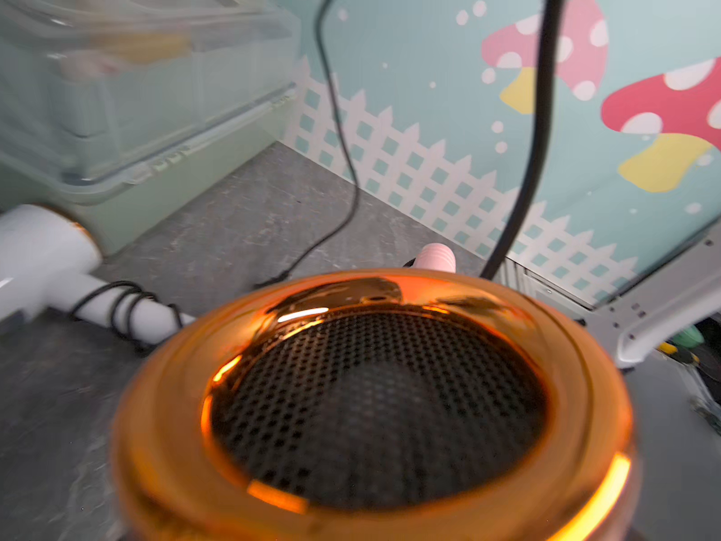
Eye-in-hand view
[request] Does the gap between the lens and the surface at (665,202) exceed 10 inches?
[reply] Yes
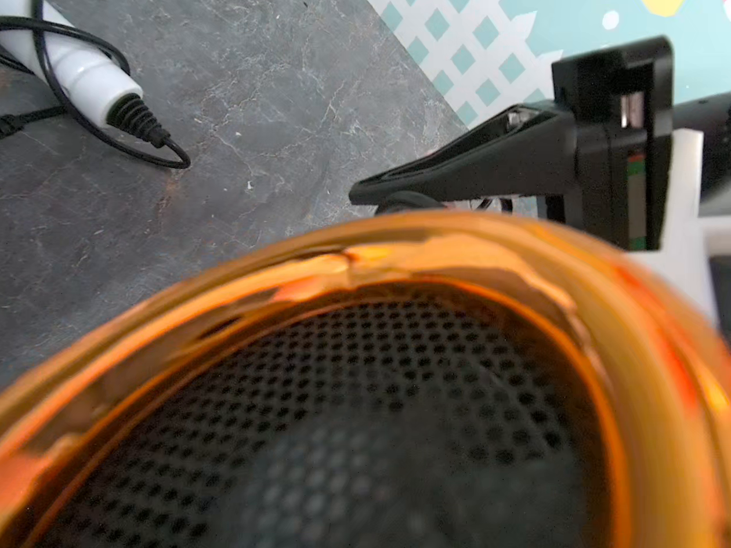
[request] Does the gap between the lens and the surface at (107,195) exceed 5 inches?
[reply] Yes
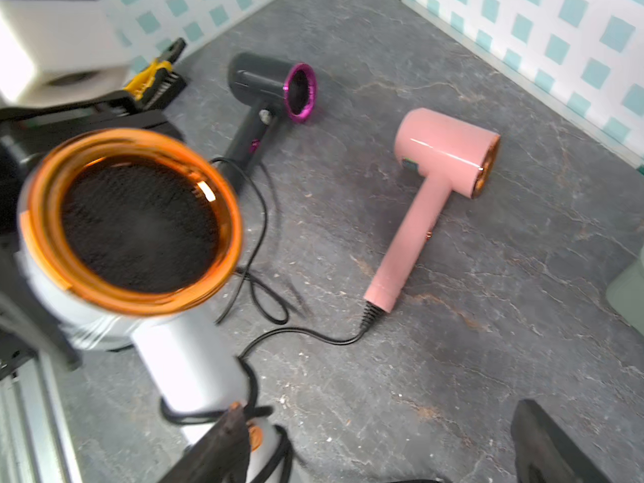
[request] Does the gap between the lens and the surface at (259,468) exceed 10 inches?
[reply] No
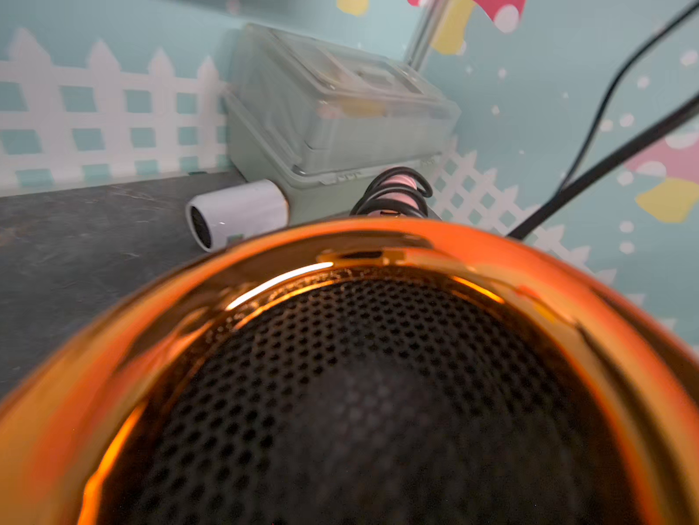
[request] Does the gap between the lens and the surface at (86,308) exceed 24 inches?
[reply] No
